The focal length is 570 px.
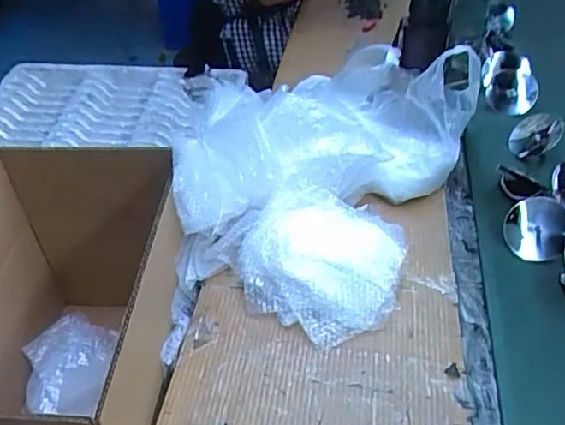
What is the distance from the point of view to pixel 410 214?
31.11 inches

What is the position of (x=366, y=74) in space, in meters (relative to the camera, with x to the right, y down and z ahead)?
(0.122, -0.200, 0.825)

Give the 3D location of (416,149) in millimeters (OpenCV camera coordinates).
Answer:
(189, -89, 804)

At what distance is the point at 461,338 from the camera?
2.156ft

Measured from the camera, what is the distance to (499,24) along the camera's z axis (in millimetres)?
1134

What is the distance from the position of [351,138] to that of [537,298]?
30.4cm

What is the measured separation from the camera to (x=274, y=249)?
695mm

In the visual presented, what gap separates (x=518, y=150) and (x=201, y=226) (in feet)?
1.64

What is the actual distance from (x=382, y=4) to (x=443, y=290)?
0.78 m

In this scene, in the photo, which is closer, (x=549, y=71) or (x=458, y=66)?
(x=458, y=66)

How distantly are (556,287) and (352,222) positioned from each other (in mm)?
263

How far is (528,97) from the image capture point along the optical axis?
3.089 feet

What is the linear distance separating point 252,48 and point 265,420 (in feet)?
3.23

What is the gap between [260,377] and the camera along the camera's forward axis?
0.64 m

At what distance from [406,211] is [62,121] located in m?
0.73

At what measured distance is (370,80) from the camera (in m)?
0.82

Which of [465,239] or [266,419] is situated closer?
[266,419]

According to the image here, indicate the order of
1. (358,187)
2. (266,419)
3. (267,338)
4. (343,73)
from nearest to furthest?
(266,419), (267,338), (358,187), (343,73)

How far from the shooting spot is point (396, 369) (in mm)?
631

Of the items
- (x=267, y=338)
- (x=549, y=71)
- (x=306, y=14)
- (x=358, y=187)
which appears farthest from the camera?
(x=306, y=14)

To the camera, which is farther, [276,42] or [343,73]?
[276,42]

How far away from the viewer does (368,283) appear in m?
0.68

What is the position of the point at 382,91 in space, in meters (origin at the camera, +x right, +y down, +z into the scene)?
(0.146, -0.178, 0.838)
